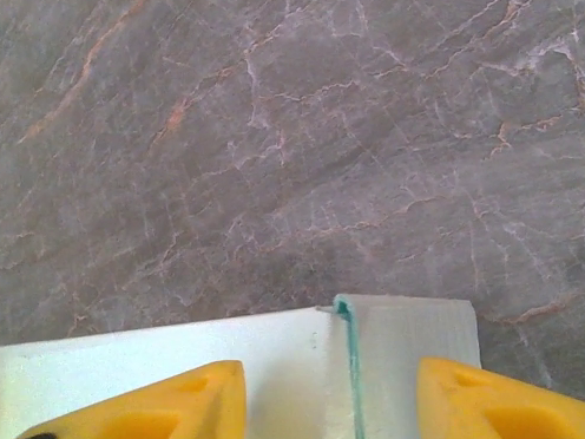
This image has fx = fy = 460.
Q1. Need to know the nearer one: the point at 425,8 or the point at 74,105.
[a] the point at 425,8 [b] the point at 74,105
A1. a

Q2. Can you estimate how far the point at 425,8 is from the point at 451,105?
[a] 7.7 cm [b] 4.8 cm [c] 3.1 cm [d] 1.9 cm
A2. b

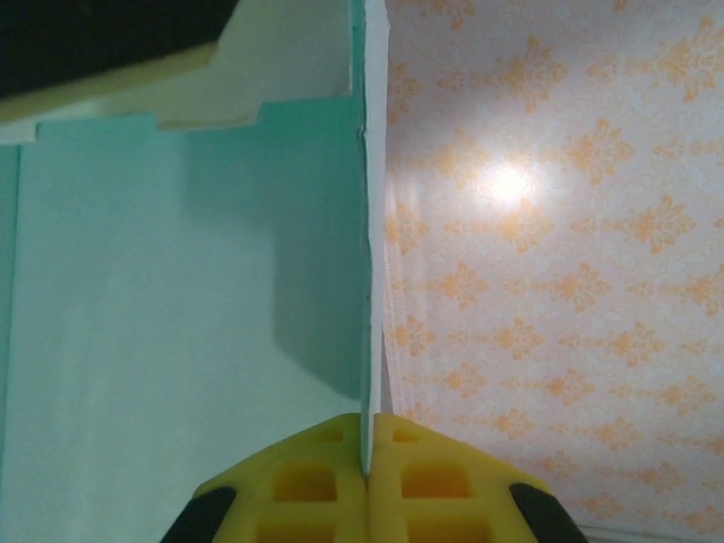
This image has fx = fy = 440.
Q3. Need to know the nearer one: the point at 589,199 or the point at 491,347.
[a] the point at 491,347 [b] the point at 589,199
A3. b

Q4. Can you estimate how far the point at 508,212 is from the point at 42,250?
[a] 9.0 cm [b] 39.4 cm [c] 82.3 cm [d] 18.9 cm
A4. b

